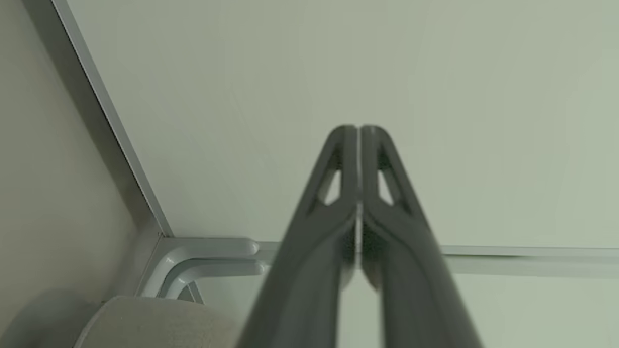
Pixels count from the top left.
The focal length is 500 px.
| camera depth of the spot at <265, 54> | 64.8 cm |
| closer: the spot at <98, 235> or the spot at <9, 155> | the spot at <9, 155> |
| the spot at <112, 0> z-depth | 62.3 cm |
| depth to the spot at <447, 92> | 64.6 cm |
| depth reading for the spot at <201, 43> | 65.1 cm |
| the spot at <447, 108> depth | 66.6 cm |
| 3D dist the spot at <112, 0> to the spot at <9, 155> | 24.7 cm |
